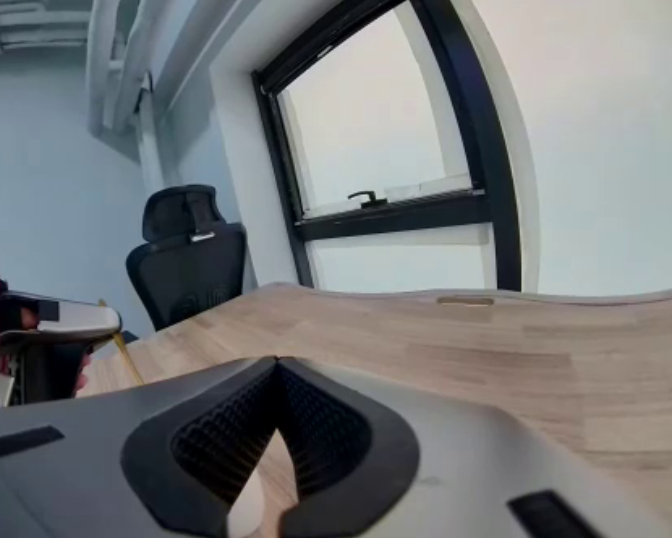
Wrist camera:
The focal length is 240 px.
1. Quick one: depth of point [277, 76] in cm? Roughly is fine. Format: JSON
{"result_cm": 89}
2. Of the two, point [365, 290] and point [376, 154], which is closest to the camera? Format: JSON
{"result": "point [376, 154]"}
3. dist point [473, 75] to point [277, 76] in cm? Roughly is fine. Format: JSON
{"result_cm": 83}
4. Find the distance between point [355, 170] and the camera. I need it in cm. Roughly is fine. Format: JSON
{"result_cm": 94}
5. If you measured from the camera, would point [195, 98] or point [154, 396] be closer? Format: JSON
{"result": "point [154, 396]"}
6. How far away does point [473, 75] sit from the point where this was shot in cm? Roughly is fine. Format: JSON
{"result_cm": 52}
